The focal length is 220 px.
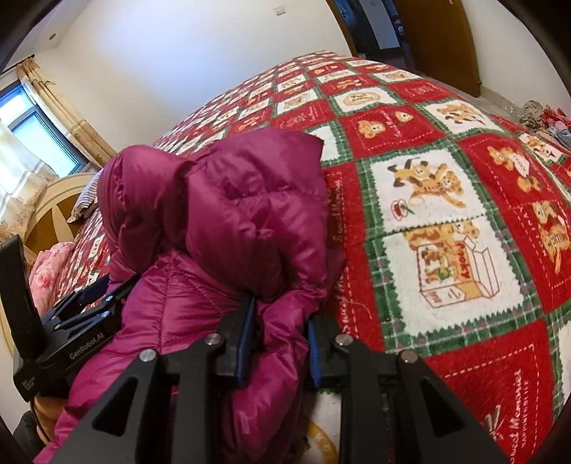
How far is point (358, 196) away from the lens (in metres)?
0.145

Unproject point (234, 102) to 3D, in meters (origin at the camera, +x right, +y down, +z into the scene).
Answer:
(-0.141, -0.448, 0.585)

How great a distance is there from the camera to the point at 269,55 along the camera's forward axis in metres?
1.425

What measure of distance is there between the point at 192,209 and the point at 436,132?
209mm

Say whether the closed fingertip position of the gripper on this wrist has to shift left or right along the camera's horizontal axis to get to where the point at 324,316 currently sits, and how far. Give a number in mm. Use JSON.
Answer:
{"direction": "right", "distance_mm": 19}

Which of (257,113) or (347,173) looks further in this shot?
(257,113)

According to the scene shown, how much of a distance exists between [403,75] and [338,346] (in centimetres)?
41.6

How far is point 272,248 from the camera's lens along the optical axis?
0.102m

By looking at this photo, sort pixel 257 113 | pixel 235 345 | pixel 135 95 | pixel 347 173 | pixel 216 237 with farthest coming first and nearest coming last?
1. pixel 135 95
2. pixel 257 113
3. pixel 347 173
4. pixel 216 237
5. pixel 235 345

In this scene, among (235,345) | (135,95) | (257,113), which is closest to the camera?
(235,345)

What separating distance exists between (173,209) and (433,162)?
183 millimetres

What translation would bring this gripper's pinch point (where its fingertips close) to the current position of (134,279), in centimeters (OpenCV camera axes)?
(-11.9, -0.7, 2.0)

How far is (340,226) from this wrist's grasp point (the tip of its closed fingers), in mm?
62

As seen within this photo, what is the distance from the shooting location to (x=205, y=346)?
0.231ft

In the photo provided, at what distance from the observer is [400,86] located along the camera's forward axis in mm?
221

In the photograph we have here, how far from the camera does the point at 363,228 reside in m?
0.129

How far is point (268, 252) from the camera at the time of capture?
0.101 metres

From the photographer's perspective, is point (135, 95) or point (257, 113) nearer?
point (257, 113)

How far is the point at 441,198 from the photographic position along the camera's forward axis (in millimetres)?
110

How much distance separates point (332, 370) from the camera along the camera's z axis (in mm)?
65

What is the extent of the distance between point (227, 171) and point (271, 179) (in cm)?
2.5

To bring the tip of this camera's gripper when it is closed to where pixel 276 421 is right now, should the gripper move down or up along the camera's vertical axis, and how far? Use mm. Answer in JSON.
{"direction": "down", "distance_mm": 32}

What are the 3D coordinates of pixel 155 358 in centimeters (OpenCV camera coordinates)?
(-4.4, 4.1, 6.0)

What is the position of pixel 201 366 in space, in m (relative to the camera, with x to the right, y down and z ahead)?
(-0.025, 0.040, 0.060)

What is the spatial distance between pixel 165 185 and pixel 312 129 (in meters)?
0.194

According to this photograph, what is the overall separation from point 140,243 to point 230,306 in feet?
0.255

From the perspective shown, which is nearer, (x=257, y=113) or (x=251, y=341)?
(x=251, y=341)
